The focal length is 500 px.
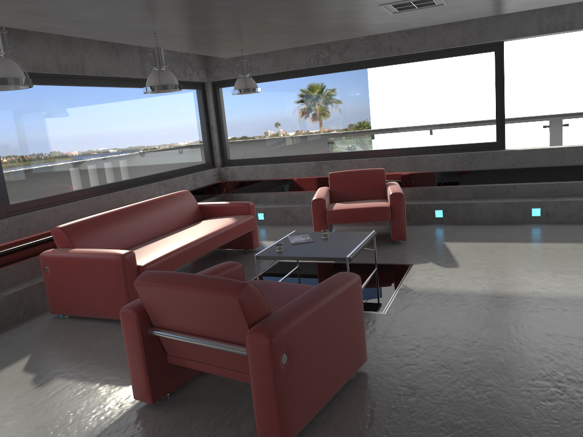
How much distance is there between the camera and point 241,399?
3160mm

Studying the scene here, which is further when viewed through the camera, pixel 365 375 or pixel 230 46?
pixel 230 46

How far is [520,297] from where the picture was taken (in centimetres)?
434

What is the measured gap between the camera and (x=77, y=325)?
4701 millimetres

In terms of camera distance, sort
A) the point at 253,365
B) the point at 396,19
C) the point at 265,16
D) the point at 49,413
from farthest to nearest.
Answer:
the point at 396,19, the point at 265,16, the point at 49,413, the point at 253,365

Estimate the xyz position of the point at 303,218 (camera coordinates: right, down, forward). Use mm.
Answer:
(197, 5, 8139)

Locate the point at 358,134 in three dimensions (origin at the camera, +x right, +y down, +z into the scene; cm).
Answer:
(108, -134, 808)

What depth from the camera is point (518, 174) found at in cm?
712

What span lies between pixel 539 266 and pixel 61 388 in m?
4.43

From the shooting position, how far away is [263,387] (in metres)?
2.54

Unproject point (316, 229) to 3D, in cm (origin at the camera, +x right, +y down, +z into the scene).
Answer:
(32, 14, 654)

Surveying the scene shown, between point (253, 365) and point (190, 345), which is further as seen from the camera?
point (190, 345)

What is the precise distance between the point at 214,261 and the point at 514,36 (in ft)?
16.4

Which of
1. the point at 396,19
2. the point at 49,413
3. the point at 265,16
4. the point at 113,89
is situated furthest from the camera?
the point at 113,89

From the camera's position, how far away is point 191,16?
4.38 metres

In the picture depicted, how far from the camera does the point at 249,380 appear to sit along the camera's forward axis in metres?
2.84

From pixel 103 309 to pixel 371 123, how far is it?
16.6 feet

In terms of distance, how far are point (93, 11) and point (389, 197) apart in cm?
392

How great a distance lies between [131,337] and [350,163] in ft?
18.3

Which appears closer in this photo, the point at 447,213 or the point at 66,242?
the point at 66,242

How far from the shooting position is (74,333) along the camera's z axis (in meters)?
4.51

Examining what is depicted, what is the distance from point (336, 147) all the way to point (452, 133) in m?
1.83

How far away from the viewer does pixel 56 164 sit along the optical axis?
5.94 m
